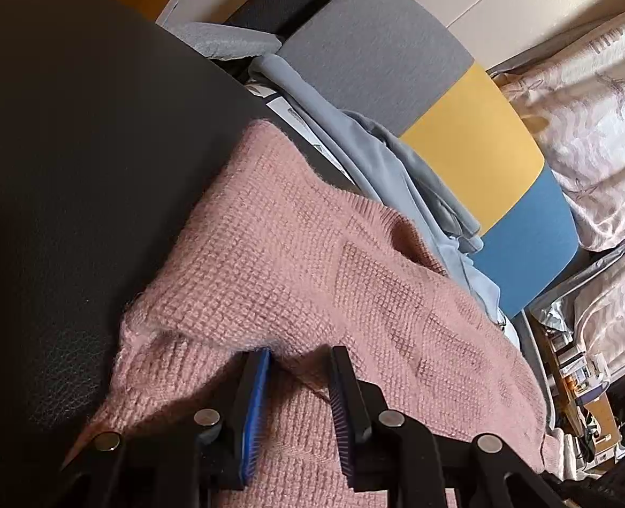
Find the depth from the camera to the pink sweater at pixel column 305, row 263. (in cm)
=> 14.4 centimeters.
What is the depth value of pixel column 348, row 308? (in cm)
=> 14.8 centimeters.
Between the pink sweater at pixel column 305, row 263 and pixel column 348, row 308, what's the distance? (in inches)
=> 1.1 inches.
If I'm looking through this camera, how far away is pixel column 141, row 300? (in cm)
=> 9.7 centimeters.
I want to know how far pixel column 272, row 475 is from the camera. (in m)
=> 0.087 meters.
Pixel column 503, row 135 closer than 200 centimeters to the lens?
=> Yes.
